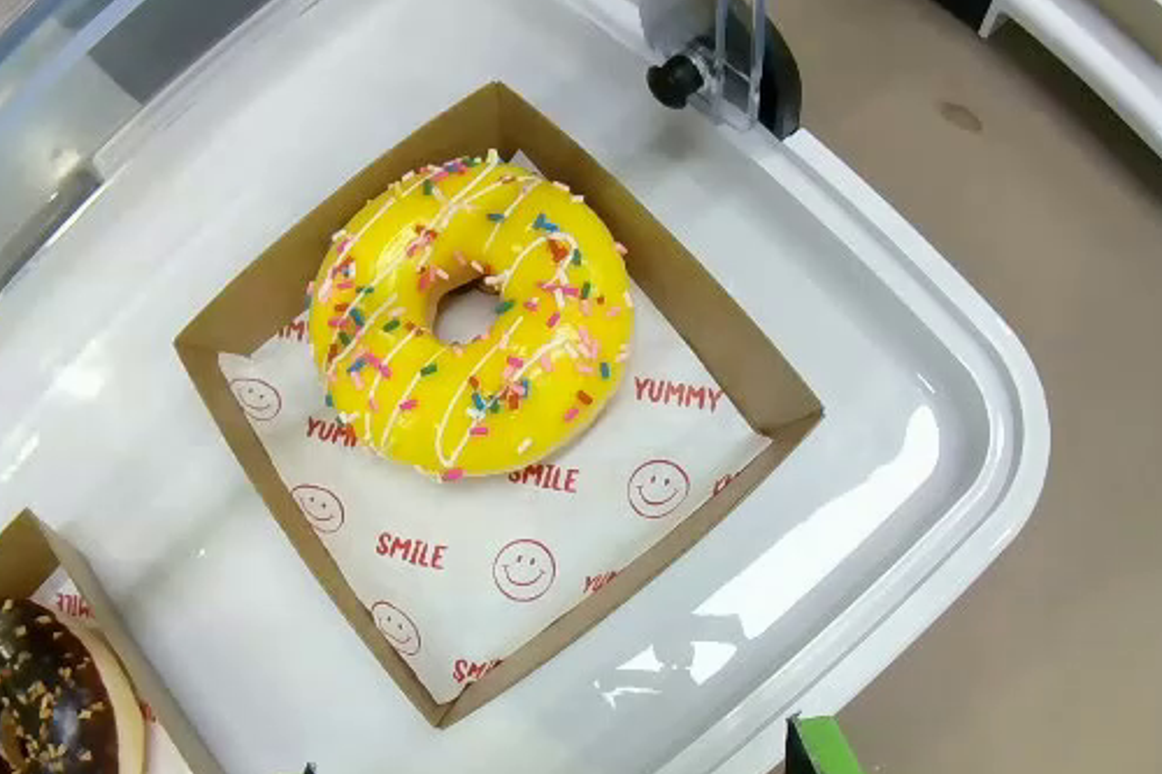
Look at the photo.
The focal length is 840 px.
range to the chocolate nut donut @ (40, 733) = 22.1cm
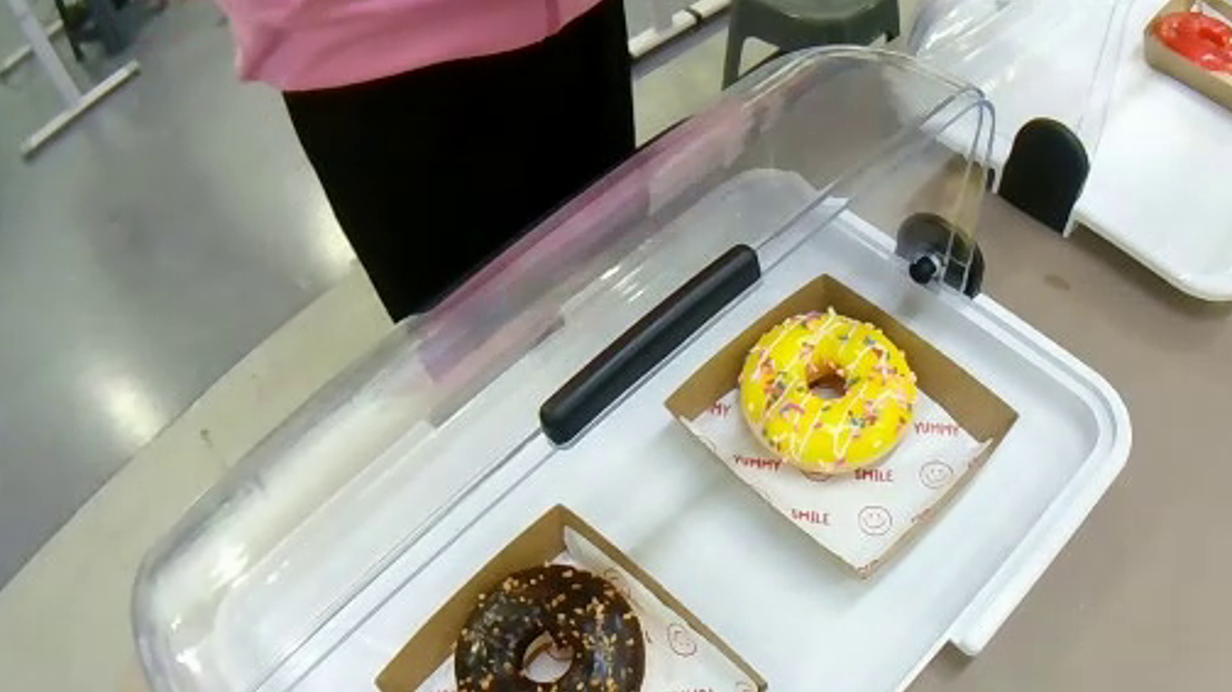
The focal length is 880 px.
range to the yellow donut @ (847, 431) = 45.0cm
